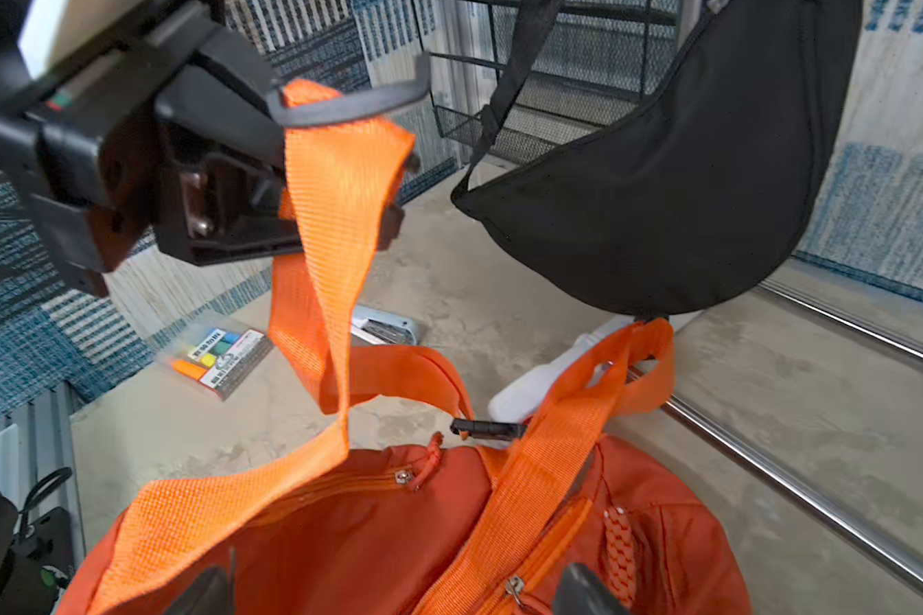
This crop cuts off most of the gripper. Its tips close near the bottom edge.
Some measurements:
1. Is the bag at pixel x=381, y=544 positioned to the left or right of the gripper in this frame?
Left.
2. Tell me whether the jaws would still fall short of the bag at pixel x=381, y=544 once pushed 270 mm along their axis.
No.
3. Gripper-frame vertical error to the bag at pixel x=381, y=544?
201 mm down.
